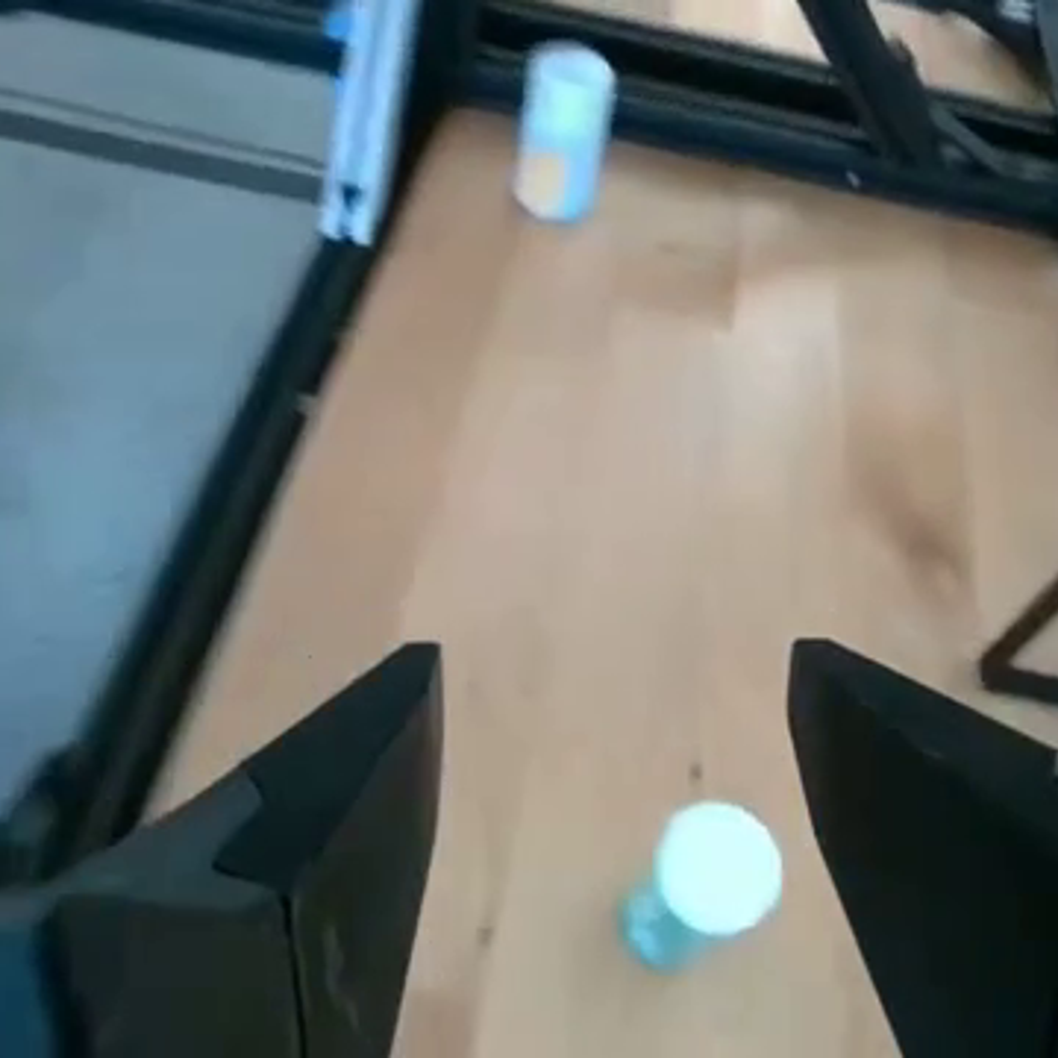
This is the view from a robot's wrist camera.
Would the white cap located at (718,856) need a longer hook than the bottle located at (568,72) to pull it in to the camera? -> no
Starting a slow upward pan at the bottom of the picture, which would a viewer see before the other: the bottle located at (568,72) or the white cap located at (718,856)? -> the white cap
